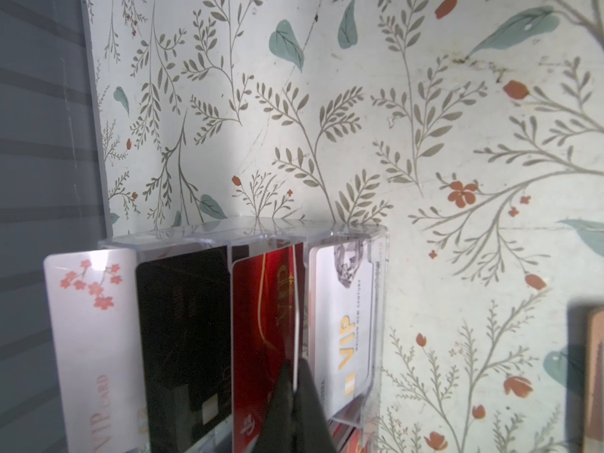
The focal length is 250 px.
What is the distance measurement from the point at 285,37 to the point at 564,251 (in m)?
0.183

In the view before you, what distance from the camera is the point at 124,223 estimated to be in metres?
0.246

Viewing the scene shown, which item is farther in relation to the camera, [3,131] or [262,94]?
[3,131]

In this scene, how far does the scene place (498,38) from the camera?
12.1cm

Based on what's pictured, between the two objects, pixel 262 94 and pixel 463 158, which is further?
pixel 262 94

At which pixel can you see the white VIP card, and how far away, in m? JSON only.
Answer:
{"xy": [343, 314], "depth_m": 0.131}

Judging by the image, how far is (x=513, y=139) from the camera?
0.123 m

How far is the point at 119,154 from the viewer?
237mm

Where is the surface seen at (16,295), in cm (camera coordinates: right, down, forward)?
(-26.4, 5.9, 22.6)

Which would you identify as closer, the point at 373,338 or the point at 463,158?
the point at 463,158

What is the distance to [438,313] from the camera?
145 millimetres

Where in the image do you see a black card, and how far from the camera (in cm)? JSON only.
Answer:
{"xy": [182, 334], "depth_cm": 10.7}

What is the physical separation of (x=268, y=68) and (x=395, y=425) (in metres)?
0.230

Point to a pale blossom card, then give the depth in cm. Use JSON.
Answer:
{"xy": [89, 334], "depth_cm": 9.7}

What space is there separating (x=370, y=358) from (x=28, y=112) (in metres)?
0.352

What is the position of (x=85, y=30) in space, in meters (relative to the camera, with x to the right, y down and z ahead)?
(-0.225, -0.190, 0.257)

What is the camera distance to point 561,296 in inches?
4.86

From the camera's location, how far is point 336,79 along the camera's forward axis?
15.1 cm

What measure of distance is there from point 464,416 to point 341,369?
0.077 meters

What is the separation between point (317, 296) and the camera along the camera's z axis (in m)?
0.117

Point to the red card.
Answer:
[261,314]

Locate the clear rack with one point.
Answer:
(379, 275)
